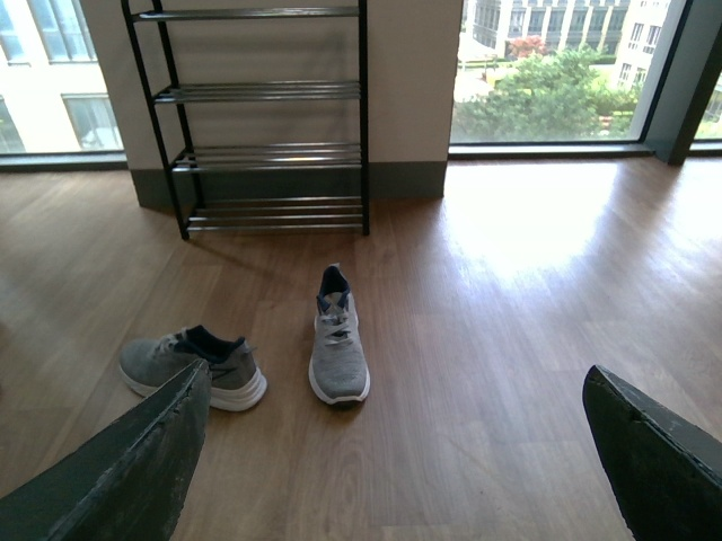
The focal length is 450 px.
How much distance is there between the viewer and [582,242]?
118.3 cm

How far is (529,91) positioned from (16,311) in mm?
1717

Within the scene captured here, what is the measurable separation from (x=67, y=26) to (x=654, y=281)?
1.909 metres

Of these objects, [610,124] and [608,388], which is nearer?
[608,388]

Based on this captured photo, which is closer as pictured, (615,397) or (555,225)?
(615,397)

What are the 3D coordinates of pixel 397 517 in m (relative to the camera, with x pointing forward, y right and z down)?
(0.583, 0.047, 0.317)

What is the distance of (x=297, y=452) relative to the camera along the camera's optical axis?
66.1 centimetres

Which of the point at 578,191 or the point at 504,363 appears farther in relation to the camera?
the point at 578,191

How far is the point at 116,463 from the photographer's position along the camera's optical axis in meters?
0.067

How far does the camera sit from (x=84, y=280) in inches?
40.57

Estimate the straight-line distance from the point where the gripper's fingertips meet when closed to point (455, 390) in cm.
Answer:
69.4

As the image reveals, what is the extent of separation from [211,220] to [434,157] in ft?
2.212

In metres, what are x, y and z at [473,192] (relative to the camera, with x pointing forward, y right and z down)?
(1.475, 0.367, -0.274)

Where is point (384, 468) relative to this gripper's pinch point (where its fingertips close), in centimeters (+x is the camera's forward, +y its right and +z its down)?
(54.0, 2.5, 25.4)

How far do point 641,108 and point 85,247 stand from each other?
6.383 ft

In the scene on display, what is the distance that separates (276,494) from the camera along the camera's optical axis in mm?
609

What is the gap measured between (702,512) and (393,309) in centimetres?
87.3

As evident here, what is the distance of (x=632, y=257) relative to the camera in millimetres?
1116

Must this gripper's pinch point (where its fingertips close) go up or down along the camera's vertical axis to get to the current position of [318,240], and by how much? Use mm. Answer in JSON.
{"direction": "up", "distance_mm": 115}

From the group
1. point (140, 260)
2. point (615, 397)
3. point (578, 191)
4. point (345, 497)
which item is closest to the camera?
point (615, 397)

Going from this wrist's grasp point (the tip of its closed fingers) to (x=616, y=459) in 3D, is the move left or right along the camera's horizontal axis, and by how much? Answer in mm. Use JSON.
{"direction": "right", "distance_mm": 42}

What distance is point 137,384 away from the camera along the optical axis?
0.748 metres

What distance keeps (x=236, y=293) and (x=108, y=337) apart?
0.856 feet

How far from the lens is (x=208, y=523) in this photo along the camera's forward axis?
1.896ft

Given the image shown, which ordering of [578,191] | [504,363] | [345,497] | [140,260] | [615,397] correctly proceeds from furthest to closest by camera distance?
[578,191] → [140,260] → [504,363] → [345,497] → [615,397]

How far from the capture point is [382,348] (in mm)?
839

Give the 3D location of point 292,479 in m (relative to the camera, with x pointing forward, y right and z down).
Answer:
(0.627, -0.096, 0.287)
